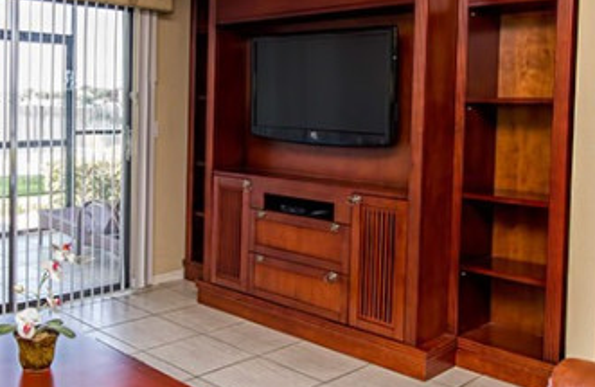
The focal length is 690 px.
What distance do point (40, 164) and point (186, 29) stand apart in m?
1.58

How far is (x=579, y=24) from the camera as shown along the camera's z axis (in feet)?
11.4

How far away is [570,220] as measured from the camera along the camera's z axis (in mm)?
3605

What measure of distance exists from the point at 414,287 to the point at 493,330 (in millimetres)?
668

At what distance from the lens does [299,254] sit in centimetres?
417

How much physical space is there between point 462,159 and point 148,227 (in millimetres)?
2294

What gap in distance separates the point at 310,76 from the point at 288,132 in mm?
374

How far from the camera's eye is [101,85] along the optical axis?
4564mm

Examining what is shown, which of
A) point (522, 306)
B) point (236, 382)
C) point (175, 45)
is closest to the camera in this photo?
point (236, 382)

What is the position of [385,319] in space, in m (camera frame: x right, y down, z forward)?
(0.42, 0.64, 3.81)

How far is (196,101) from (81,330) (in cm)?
196

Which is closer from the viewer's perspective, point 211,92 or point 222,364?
point 222,364

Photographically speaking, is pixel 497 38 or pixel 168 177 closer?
pixel 497 38

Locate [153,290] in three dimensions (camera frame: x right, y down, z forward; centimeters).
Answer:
(-106, 70, 498)

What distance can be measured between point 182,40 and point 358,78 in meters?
1.72

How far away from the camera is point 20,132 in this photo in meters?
4.11

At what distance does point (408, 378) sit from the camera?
370cm

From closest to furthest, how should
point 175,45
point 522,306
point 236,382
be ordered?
point 236,382, point 522,306, point 175,45

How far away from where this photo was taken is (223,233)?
15.0 feet

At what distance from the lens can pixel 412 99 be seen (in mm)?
3729

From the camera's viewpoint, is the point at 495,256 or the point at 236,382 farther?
the point at 495,256

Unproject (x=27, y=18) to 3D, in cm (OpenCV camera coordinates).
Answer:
(-170, -110, 406)

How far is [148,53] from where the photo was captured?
482 centimetres
